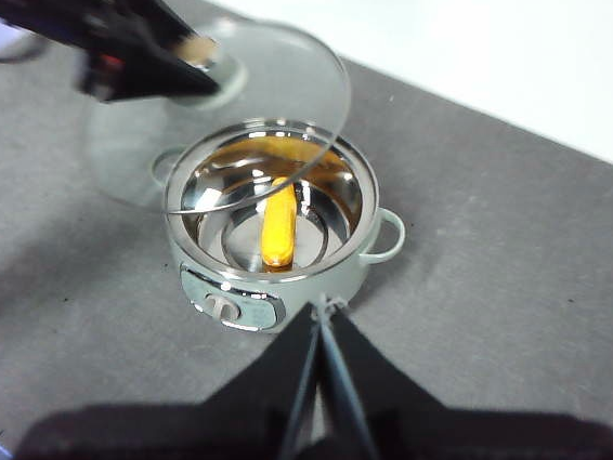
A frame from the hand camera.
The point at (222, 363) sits 56.9 cm from the camera.
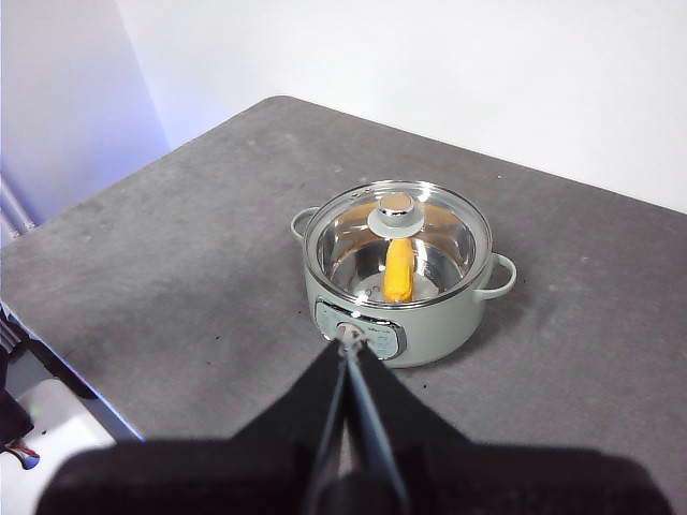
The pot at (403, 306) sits 53.8 cm from the camera.
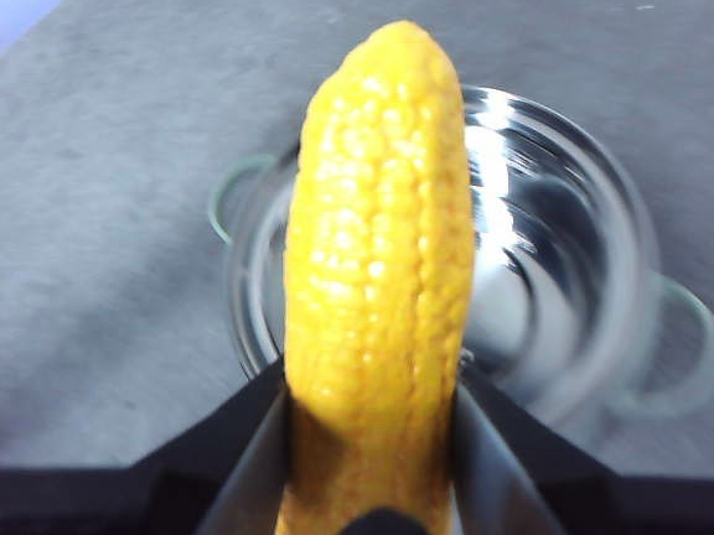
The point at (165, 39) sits 64.6 cm from the camera.
